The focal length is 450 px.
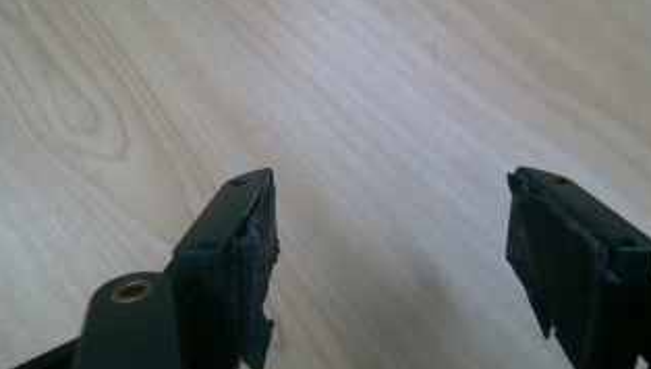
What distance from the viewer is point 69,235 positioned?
0.136 m

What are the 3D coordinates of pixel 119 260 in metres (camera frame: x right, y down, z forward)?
(-0.059, 0.022, 0.134)

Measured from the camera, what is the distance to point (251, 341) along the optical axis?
0.078 m

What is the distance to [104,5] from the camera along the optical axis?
16.4 centimetres

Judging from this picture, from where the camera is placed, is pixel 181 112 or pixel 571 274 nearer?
pixel 571 274

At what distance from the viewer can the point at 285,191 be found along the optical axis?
0.456ft

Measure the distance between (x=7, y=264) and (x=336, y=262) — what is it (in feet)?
0.307

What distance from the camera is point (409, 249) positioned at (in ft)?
0.433

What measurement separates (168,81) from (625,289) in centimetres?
14.0

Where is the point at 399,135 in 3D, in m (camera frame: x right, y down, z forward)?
(0.024, -0.016, 0.144)

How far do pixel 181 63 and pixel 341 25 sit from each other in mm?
57

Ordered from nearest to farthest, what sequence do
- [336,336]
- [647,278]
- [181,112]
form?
[647,278] → [336,336] → [181,112]

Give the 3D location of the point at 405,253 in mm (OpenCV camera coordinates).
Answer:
(24, 20, 132)

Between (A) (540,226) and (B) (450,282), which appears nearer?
(A) (540,226)

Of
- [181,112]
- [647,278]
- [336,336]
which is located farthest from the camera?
[181,112]

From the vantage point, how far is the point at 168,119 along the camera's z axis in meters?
0.148

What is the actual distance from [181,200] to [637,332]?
118 mm

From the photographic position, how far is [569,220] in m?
0.074

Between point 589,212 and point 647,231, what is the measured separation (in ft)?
0.267

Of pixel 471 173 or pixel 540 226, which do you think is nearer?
pixel 540 226

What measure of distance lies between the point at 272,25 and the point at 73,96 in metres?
0.070

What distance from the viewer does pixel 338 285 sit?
129 millimetres

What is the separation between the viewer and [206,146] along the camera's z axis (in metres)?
0.144
